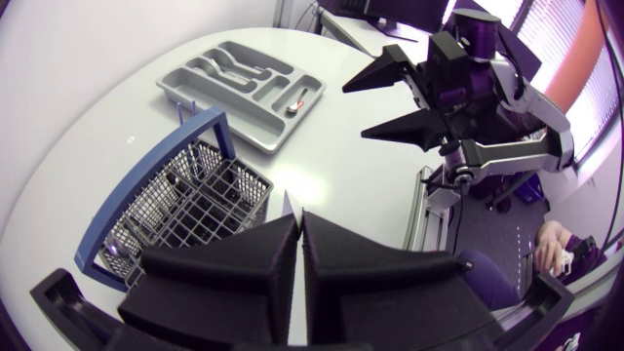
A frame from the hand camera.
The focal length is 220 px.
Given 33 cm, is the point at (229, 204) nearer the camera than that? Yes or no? yes
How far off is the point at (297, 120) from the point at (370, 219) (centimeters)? roughly 25.3 cm
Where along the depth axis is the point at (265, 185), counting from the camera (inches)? roughly 10.7 in
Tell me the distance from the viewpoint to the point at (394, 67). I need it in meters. roughly 0.239 m
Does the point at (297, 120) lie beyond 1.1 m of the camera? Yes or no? no
